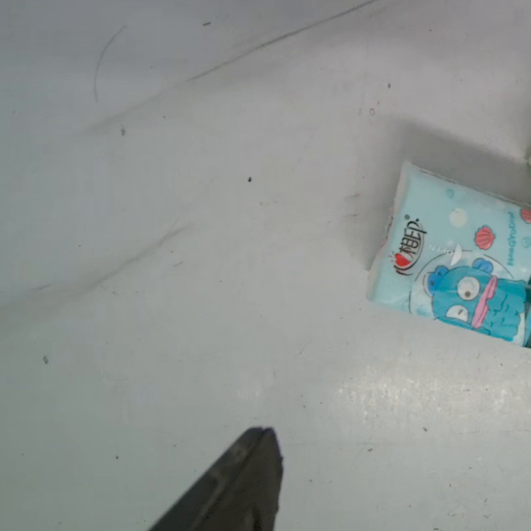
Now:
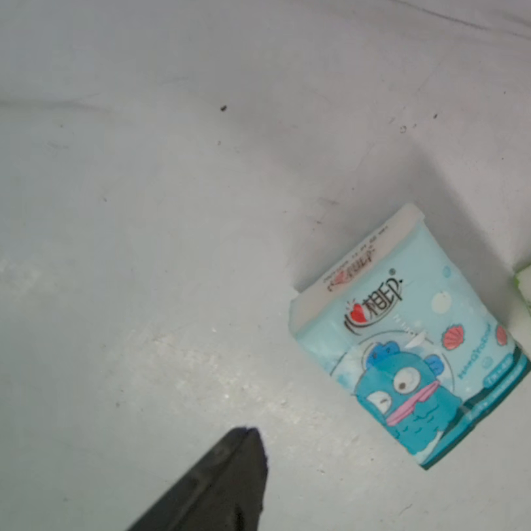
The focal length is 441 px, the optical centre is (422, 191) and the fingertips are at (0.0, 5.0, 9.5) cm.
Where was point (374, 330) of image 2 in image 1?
[420, 265]
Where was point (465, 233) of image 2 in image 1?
[467, 155]
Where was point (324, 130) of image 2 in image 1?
[318, 150]
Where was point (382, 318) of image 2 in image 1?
[421, 253]
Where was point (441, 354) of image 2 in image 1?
[483, 255]
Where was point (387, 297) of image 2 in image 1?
[415, 237]
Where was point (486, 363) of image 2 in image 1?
[526, 242]
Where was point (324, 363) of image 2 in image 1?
[400, 306]
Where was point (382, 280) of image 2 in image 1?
[404, 226]
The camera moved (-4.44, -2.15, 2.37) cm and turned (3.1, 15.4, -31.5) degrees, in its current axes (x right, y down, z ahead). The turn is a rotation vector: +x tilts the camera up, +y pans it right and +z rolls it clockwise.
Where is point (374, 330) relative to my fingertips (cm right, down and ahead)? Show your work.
In image 1: (420, 265)
Lens distortion: small
Corrected for the turn = (420, 265) rotated by (-3.1, -15.4, 31.5) degrees = (255, 247)
Disparity in x = 255 − 374 = -119 px
Pixels from centre = 255 − 422 = -167 px
Depth = (focal length × move right − pixels from centre × move ahead) ÷ disparity = (441 × (-4.44) − (-167) × 2.37) ÷ (-119) = (-1958.04 − (-395.79)) ÷ (-119) = -1562.25 ÷ (-119) = 13.1 cm
Right of the camera ≈ -1.4 cm
Down from the camera ≈ 3.9 cm
From the fingertips = (right, down, depth) − fingertips = (-1.4, 3.9, 13.1) − (0.0, 5.0, 9.5) = (-1.4, -1.1, 3.6) cm
Between the fingers? no
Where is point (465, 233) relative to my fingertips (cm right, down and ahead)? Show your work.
In image 1: (467, 155)
Lens distortion: small
Corrected for the turn = (467, 155) rotated by (-3.1, -15.4, 31.5) degrees = (359, 175)
Disparity in x = 359 − 465 = -106 px
Pixels from centre = 359 − 422 = -63 px
Depth = (focal length × move right − pixels from centre × move ahead) ÷ disparity = (441 × (-4.44) − (-63) × 2.37) ÷ (-106) = (-1958.04 − (-149.31)) ÷ (-106) = -1808.73 ÷ (-106) = 17.1 cm
Right of the camera = (x − centre x) × depth ÷ focal length = (465 − 422) × 17.1 ÷ 441 = 1.7 cm
Down from the camera = (y − centre y) × depth ÷ focal length = (233 − 191) × 17.1 ÷ 441 = 1.6 cm
From the fingertips = (right, down, depth) − fingertips = (1.7, 1.6, 17.1) − (0.0, 5.0, 9.5) = (1.7, -3.4, 7.6) cm
Between the fingers? no
